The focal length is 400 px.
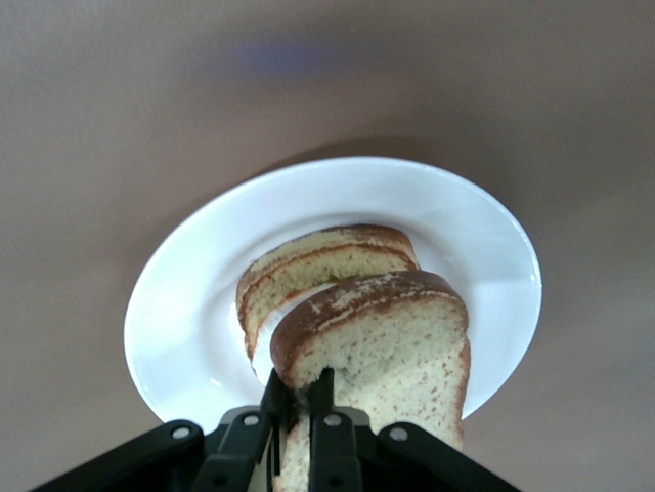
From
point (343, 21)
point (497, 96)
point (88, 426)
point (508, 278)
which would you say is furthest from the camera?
point (88, 426)

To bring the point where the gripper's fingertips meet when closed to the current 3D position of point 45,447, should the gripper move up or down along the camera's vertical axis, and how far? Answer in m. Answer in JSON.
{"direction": "down", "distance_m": 0.078}

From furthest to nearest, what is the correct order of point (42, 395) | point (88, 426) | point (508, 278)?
point (88, 426), point (42, 395), point (508, 278)

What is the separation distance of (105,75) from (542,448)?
0.44m

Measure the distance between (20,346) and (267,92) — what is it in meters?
0.20

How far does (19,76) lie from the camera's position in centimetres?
15.6

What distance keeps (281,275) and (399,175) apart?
2.75 inches

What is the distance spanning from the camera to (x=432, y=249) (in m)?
0.21

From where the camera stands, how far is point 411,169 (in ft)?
0.55

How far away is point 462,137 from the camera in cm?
19.7

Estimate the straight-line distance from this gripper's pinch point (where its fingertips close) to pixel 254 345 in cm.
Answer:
3.7

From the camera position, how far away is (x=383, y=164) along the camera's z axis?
0.17 meters

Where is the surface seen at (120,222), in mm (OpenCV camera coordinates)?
(-104, -12, 194)

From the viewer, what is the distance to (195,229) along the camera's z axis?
17.4cm

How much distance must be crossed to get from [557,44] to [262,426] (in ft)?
0.66

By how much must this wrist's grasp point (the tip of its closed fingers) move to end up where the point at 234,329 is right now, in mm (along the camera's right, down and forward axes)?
(-44, -13, 64)

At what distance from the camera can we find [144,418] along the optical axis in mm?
270

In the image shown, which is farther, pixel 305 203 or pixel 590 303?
pixel 590 303

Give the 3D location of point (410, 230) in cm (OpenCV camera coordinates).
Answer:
(4.1, -0.9, 20.3)

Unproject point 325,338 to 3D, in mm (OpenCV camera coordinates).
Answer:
(-1, 33, 144)

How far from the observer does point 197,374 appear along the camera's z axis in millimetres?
225

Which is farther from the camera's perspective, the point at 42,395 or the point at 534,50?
the point at 42,395

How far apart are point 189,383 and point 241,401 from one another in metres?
0.04

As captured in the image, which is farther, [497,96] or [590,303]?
[590,303]

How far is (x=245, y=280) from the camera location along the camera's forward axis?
199mm

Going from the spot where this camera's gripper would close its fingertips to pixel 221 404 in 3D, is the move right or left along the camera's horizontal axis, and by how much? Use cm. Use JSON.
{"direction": "left", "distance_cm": 5.5}

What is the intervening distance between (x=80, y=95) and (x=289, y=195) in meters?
0.10
